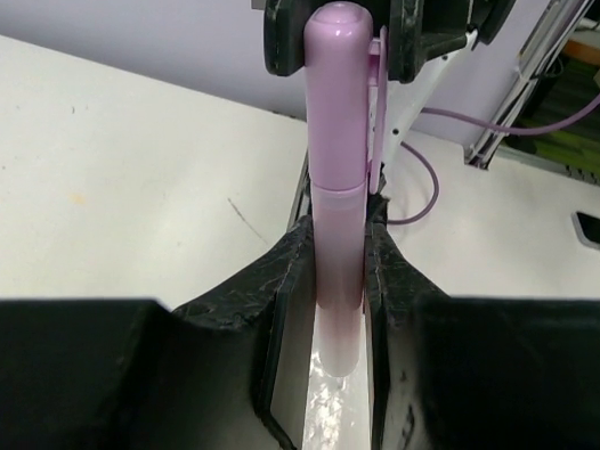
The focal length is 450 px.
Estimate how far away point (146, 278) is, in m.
0.486
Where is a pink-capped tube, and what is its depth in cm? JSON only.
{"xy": [338, 33], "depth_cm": 9.2}
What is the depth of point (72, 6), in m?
0.699
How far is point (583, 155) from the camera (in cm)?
279.3
